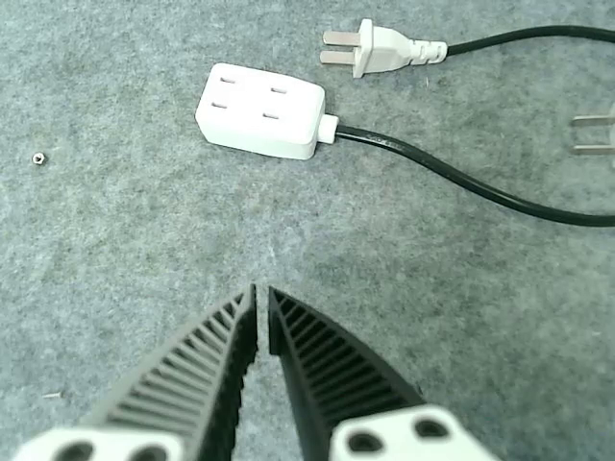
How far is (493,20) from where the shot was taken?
21.4 centimetres

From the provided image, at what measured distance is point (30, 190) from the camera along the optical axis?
214 millimetres

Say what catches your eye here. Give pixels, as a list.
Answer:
- socket block [260,112]
- loose plug [380,49]

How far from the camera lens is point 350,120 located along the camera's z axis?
0.685ft

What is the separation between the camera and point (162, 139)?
21.2 cm

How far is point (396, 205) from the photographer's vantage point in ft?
0.637

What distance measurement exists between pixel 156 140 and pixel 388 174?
4.43 inches

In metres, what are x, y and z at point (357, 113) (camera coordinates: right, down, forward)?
(0.029, -0.055, 0.209)

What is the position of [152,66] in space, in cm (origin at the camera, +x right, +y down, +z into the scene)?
(-7.4, -8.2, 22.3)

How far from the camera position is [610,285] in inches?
7.11

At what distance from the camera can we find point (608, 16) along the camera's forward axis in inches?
8.15

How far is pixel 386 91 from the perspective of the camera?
0.210 m
